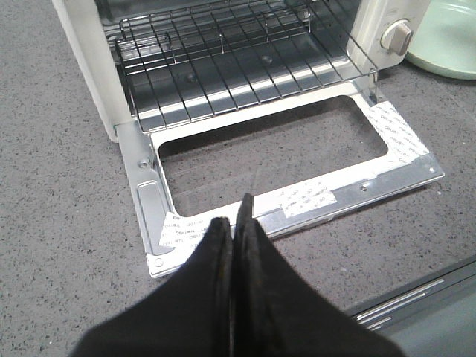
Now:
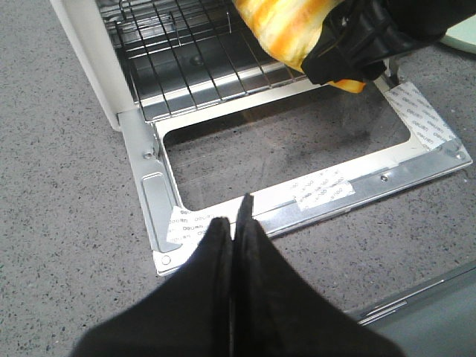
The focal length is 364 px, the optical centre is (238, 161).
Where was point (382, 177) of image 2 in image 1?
[362, 187]
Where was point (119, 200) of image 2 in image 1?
[114, 207]
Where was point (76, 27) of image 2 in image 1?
[82, 44]
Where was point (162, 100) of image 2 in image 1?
[158, 113]
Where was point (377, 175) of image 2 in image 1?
[357, 186]
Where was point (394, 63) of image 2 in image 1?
[374, 84]
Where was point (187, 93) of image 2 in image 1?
[182, 107]
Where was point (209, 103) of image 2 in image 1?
[202, 117]
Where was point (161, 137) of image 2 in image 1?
[156, 148]
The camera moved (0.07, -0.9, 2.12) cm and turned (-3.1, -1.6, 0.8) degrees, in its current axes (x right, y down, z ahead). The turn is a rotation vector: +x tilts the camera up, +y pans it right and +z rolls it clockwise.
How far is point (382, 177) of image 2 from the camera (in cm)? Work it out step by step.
Same point in image 1: (362, 187)
Lens distortion: small
With the camera's turn undone = (362, 187) rotated by (3.1, 1.6, -0.8) degrees = (373, 166)
Disparity in y = 166 − 177 = -11 px
Pixels from centre = 166 − 161 = 5 px
Depth = (focal length × move down − pixels from centre × move ahead) / disparity = (364 × (-0.9) − 5 × 2.12) / (-11) = (-327.6 − 10.6) / (-11) = -338.2 / (-11) = 30.7 cm
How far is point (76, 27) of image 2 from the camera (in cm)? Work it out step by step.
Same point in image 1: (82, 44)
Lens distortion: small
With the camera's turn undone = (82, 44) rotated by (3.1, 1.6, -0.8) degrees = (89, 26)
Disparity in x = 89 − 76 = 13 px
Pixels from centre = 89 − 238 = -149 px
Depth = (focal length × move right − pixels from centre × move ahead) / disparity = (364 × 0.07 − (-149) × 2.12) / 13 = (25.48 − (-315.88)) / 13 = 341.36 / 13 = 26.3 cm
